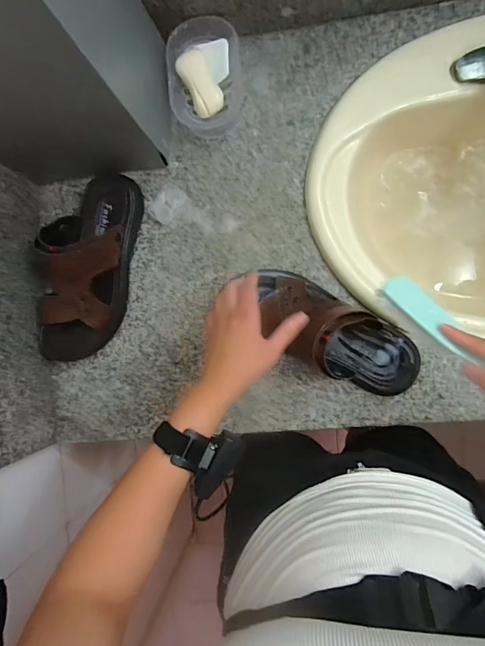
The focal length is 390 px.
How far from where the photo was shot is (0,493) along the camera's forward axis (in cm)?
50.7

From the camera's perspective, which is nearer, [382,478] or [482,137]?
[382,478]

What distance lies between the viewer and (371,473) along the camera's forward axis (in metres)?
0.400

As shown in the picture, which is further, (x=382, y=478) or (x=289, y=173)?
(x=289, y=173)

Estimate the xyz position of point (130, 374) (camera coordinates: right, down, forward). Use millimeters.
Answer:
(-172, 79, 598)

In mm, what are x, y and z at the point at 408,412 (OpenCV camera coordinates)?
(231, 125, 545)

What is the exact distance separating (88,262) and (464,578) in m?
0.520

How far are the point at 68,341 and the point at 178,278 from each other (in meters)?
0.190

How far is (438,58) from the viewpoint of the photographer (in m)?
0.537

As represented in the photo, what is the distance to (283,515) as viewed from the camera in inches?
15.64

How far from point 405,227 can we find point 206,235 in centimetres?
32.1

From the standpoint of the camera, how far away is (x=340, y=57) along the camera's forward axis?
1.867ft

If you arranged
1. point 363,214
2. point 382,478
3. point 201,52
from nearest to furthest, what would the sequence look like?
1. point 382,478
2. point 201,52
3. point 363,214

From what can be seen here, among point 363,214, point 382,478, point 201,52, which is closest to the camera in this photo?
point 382,478

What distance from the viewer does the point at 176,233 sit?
1.955 feet

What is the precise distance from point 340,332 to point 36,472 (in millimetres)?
485

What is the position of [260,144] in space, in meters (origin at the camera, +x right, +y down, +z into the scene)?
(0.026, -0.267, 0.584)

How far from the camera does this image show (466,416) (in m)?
0.534

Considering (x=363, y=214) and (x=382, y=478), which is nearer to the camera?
(x=382, y=478)

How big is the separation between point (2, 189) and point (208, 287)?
1.047ft

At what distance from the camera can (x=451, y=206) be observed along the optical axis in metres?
0.625

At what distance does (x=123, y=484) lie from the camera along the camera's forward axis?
36.9 centimetres

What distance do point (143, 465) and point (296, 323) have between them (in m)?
0.218
